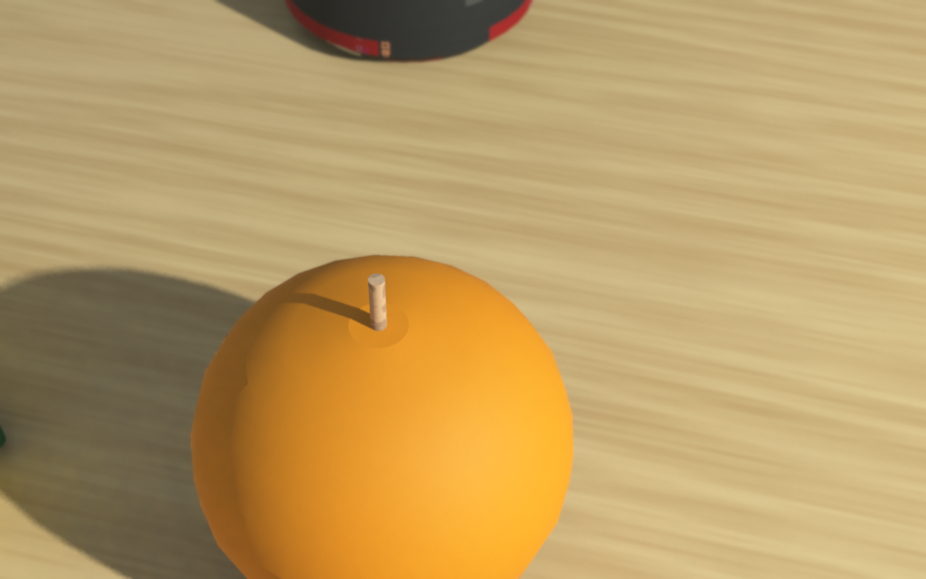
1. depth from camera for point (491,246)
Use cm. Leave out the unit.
28.1
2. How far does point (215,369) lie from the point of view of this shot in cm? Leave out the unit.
19.2
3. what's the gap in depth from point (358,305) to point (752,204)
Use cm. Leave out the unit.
10.6
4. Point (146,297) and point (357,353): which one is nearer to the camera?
point (357,353)
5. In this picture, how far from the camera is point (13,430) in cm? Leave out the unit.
24.2
